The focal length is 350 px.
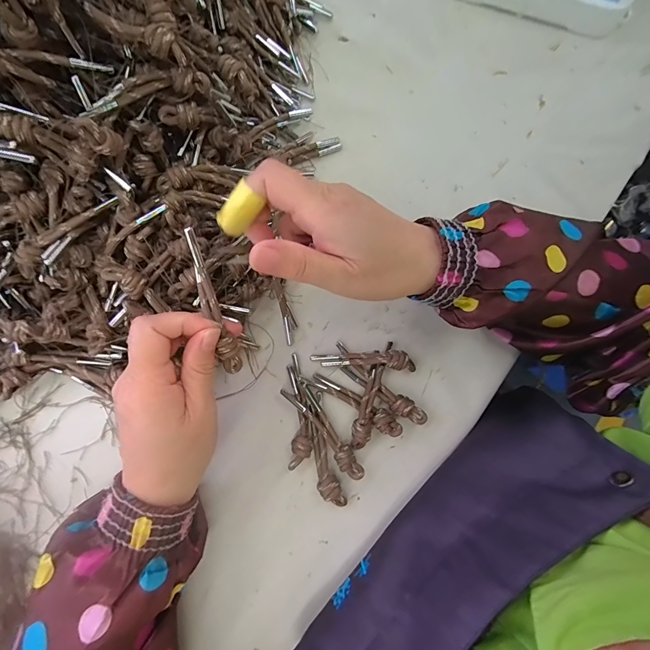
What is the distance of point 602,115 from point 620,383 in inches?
10.53

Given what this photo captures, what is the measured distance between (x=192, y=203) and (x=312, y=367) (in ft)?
0.522

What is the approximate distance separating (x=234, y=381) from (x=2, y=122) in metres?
0.220

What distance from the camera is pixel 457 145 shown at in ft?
1.122

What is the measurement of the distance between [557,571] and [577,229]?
20.5 centimetres

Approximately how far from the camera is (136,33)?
21.4cm

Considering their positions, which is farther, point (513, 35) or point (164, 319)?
point (513, 35)

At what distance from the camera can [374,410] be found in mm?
283

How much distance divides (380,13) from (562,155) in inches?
9.47

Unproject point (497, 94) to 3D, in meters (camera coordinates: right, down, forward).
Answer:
(0.173, -0.232, 0.352)

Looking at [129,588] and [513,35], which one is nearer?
[129,588]

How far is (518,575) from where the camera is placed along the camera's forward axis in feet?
0.613

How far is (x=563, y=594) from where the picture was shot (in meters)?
0.173

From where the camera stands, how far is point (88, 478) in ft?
0.901

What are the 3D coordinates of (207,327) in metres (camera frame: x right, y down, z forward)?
(-0.071, 0.002, 0.211)

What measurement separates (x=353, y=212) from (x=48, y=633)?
0.894 feet

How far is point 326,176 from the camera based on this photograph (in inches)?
13.06

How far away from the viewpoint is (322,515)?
0.893 ft

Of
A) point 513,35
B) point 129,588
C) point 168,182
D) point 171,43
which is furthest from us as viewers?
point 513,35

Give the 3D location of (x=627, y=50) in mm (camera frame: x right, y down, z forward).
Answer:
(314, -286, 364)

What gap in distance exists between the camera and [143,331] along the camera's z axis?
190 mm

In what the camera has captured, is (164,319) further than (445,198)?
No

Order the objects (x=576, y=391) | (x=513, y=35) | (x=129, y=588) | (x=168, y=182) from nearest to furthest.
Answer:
(x=129, y=588), (x=168, y=182), (x=576, y=391), (x=513, y=35)
